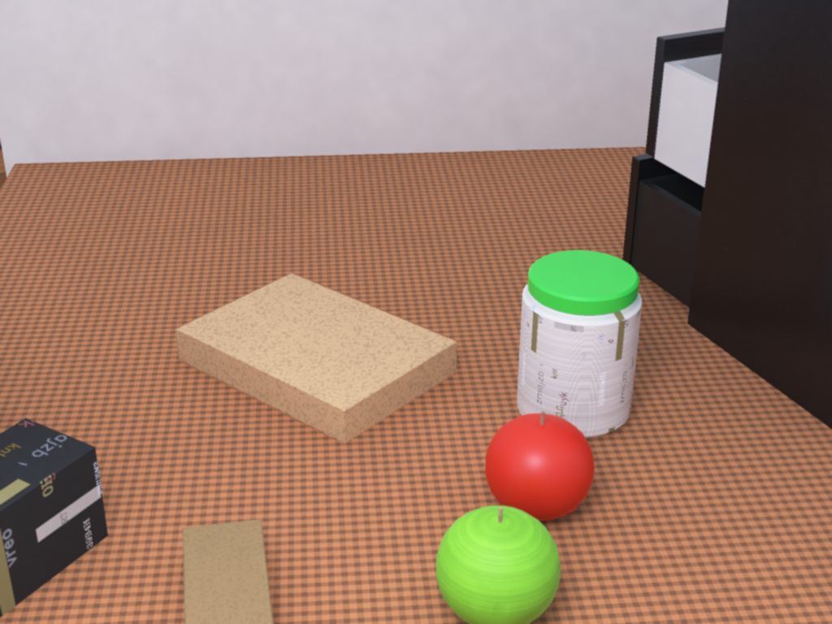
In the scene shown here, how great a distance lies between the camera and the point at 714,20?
1.415 meters

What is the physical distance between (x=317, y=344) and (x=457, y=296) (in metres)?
0.188

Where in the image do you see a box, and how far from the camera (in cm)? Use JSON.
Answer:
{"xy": [318, 355], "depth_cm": 98.7}

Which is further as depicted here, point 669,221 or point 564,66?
point 564,66

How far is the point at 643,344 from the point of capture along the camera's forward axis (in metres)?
1.065

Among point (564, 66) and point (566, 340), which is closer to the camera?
point (566, 340)

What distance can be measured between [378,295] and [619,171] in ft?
1.333

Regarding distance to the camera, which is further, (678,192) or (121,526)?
(678,192)

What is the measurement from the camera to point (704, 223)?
1045 millimetres

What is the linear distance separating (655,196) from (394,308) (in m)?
0.259

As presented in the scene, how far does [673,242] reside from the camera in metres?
1.113

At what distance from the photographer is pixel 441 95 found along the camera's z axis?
1.429 m

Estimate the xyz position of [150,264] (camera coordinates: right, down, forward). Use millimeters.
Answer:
(-258, -46, 1197)

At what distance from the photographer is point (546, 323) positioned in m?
0.897

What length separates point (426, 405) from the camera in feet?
3.214

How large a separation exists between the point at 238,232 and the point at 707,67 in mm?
492

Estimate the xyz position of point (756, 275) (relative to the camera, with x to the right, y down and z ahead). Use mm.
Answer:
(276, -29, 997)

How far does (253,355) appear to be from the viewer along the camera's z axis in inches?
38.84
